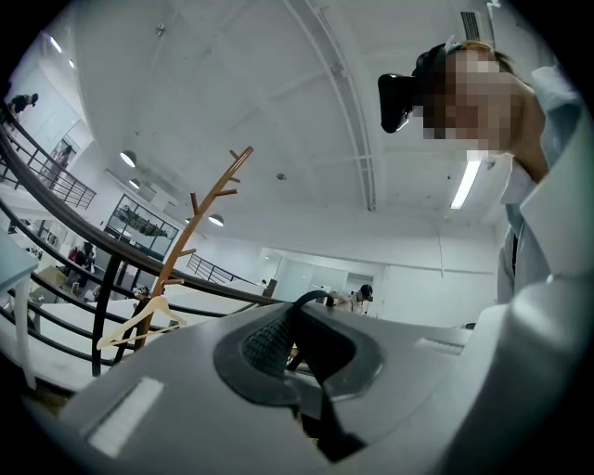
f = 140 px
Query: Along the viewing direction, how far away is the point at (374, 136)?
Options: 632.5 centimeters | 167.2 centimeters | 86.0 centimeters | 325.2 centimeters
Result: 167.2 centimeters
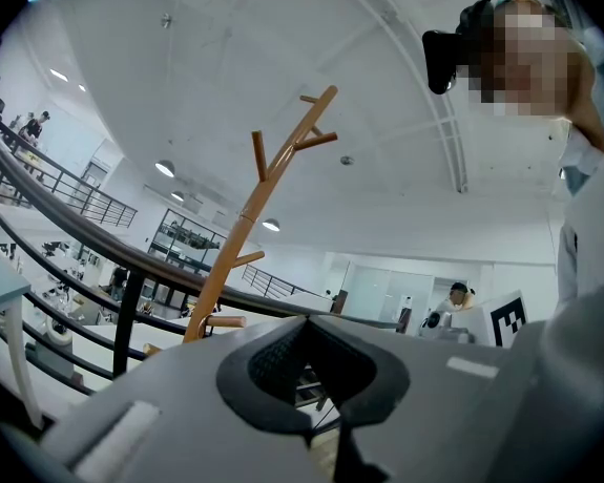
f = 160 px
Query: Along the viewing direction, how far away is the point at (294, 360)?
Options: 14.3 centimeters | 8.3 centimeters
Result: 8.3 centimeters
